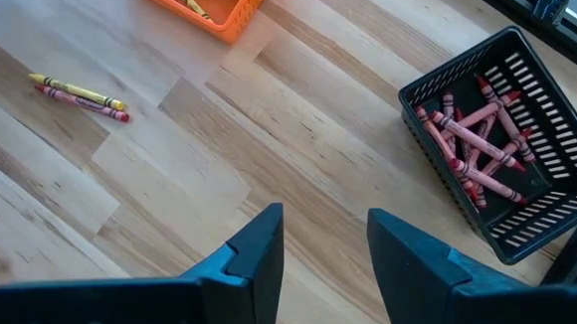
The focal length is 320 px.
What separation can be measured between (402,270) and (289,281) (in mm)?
222

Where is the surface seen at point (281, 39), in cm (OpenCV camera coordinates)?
(-0.7, -11.7, 31.0)

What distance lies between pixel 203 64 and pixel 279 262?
0.26m

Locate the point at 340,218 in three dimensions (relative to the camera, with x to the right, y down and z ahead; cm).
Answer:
(4.7, 5.1, 28.9)

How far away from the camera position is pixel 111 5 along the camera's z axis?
0.32 meters

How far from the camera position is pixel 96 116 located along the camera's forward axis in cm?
30.8

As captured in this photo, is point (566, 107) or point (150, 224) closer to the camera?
point (566, 107)

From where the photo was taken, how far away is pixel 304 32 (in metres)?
0.31

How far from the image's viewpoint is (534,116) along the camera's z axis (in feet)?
0.87

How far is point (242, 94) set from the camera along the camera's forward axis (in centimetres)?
30.5

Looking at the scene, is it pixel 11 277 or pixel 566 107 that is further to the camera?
pixel 11 277

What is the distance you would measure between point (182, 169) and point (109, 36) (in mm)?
149

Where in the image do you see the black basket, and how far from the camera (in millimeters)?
(566, 219), 235 millimeters

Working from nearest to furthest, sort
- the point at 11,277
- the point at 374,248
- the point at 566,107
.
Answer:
the point at 374,248, the point at 566,107, the point at 11,277

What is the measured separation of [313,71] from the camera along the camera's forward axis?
30.5 cm

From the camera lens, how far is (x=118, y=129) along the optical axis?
30.6 cm

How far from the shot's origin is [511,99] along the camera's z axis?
0.889 ft

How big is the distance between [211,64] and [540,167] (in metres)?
0.32
